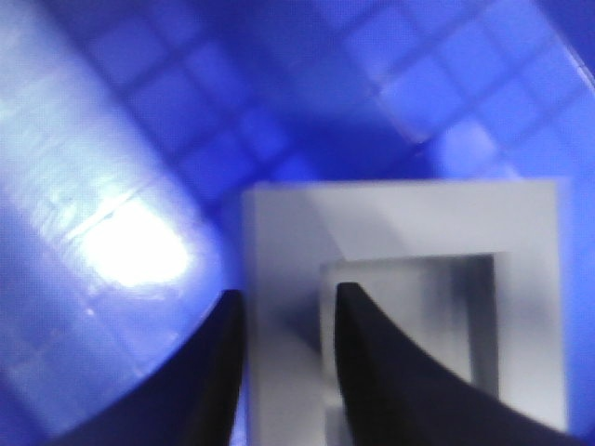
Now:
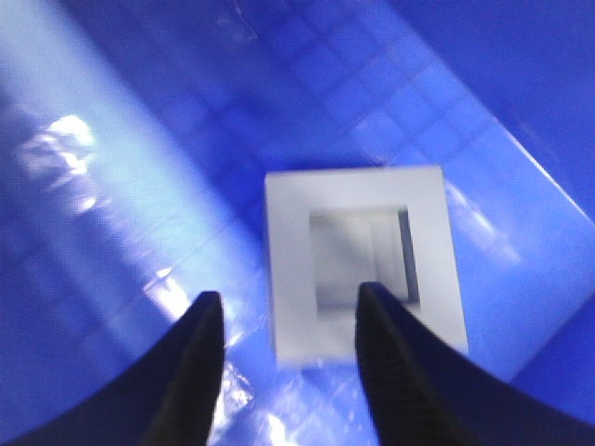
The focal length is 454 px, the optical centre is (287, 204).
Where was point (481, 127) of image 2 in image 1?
[572, 95]
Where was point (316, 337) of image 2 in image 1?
out of view
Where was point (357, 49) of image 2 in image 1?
out of view
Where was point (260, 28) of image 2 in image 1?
out of view
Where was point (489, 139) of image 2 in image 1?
[582, 114]
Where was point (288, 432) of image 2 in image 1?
out of view
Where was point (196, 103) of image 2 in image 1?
[144, 32]
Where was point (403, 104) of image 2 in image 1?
[463, 51]
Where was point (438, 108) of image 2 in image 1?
[514, 60]
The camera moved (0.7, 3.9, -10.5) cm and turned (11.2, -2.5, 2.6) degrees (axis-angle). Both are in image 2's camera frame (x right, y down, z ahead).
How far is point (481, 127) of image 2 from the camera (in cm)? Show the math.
Same point in image 1: (572, 95)
Lens distortion: small
With the camera's turn undone = (572, 95) rotated by (-11.2, 2.5, -2.6) degrees = (588, 171)
Parallax in x = 588 − 481 = 107 px
Pixels from centre = 588 − 287 = 301 px
Depth = (focal length × move right − pixels from centre × move ahead) / parallax = (454 × 0.7 − 301 × (-10.5)) / 107 = (317.8 − (-3160.5)) / 107 = 3478.3 / 107 = 32.5 cm
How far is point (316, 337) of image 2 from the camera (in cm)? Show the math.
Same point in image 1: out of view, so can't triangulate
Depth by eye ≈ 21.7 cm
